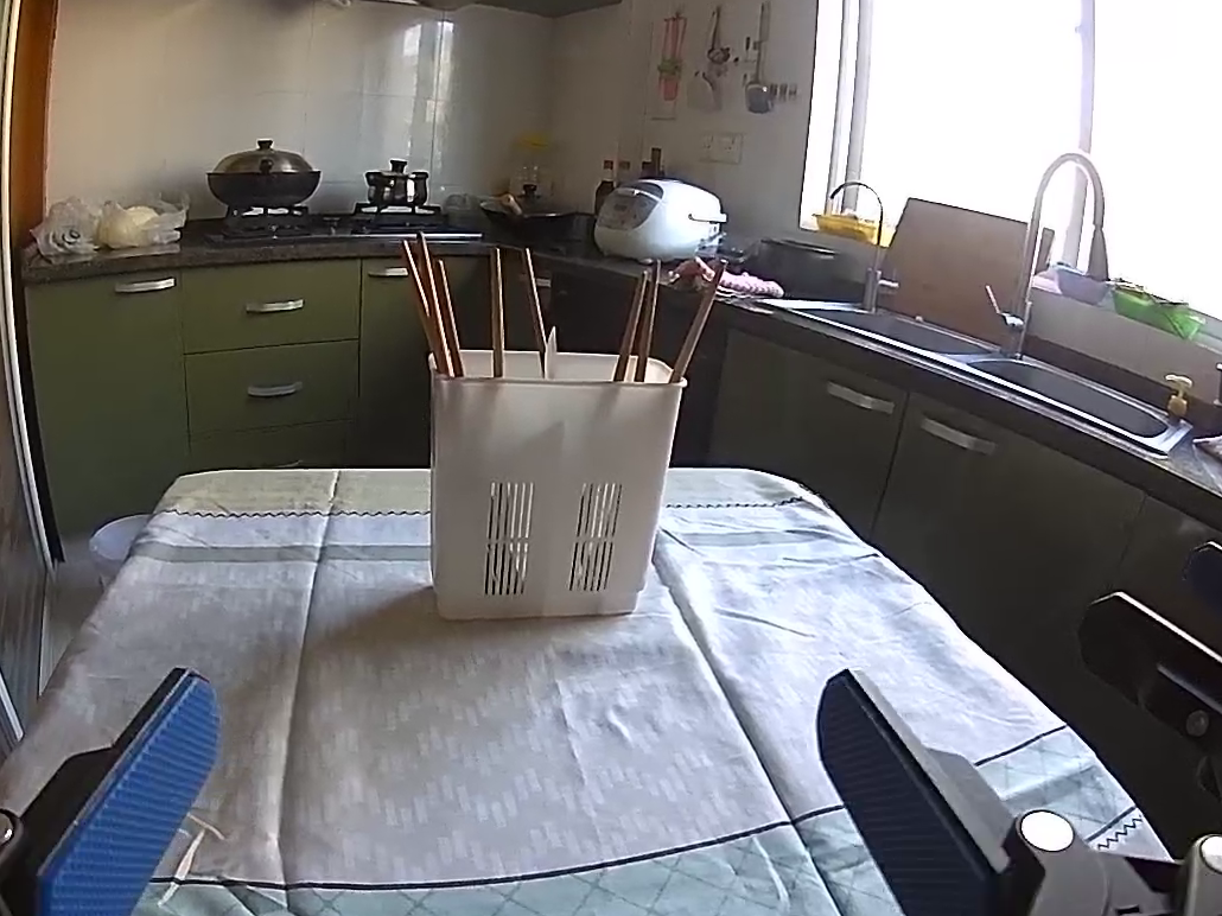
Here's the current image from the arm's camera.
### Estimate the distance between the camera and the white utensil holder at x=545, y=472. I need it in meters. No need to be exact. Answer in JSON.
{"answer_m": 0.42}

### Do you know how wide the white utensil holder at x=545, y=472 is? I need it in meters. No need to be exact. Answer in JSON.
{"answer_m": 0.14}

